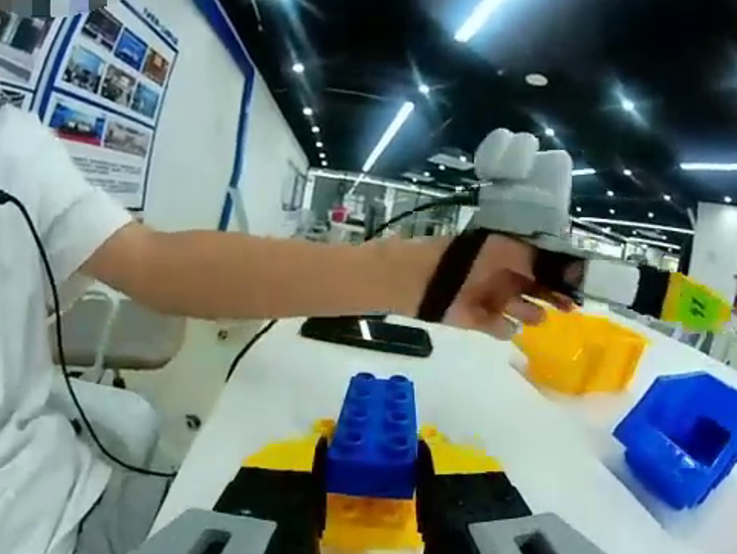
The distance between the lens and point (265, 63) is 10ft.
The distance between the lens and point (398, 16) is 7ft.
The distance between the lens and point (442, 182) is 18ft.
